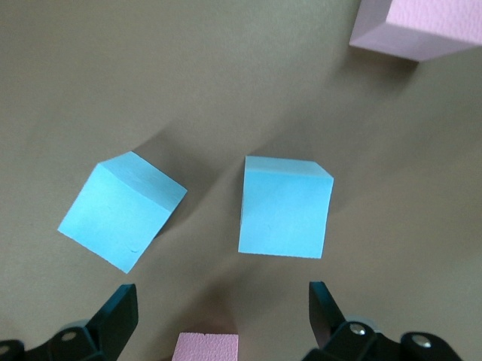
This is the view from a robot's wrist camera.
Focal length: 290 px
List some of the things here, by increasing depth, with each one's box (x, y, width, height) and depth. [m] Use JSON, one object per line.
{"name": "pink foam block", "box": [349, 0, 133, 61], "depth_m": 0.165}
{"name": "blue foam cube", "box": [239, 156, 95, 102], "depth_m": 0.197}
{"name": "blue foam cube", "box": [58, 152, 129, 121], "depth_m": 0.198}

